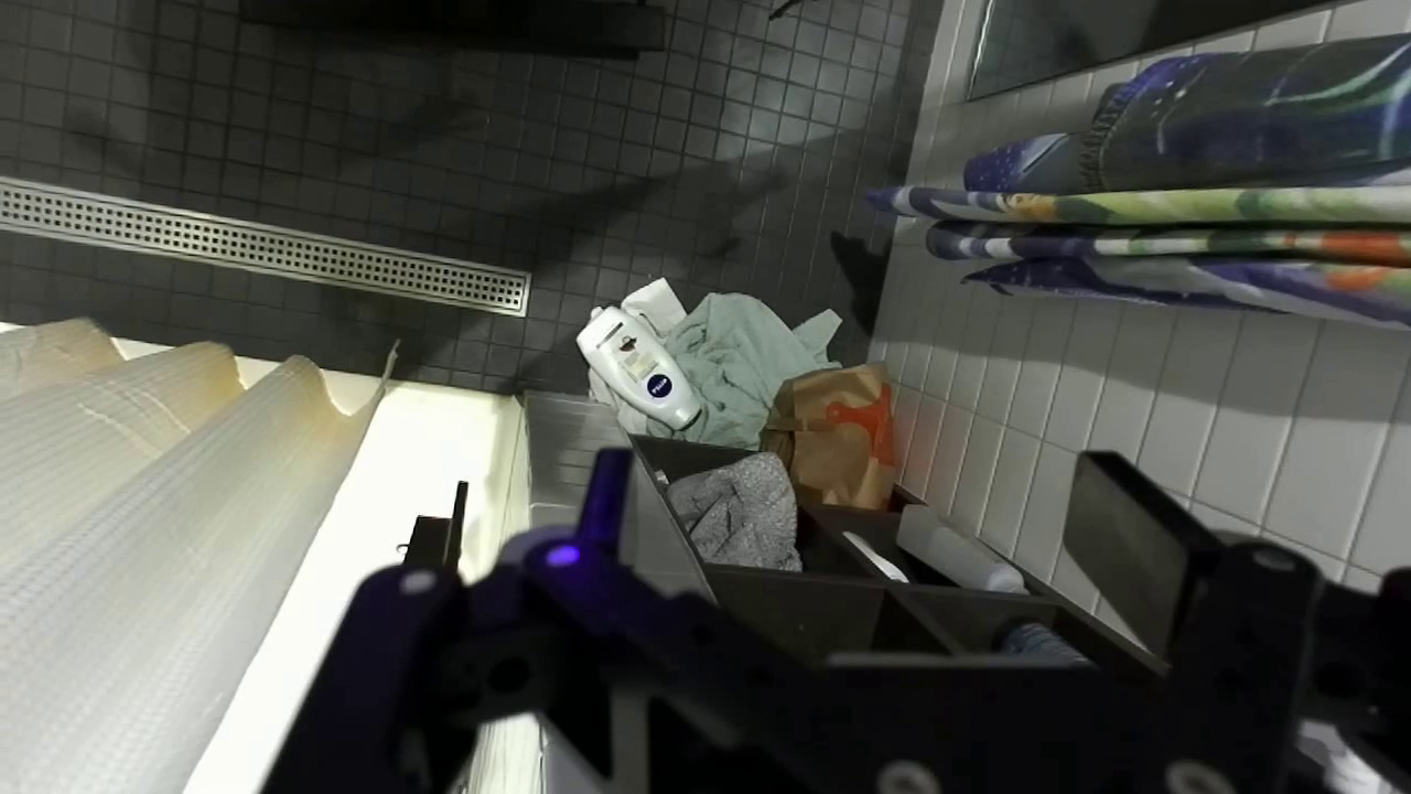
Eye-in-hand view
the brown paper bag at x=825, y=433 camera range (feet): 3.9
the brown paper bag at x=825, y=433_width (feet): 0.7
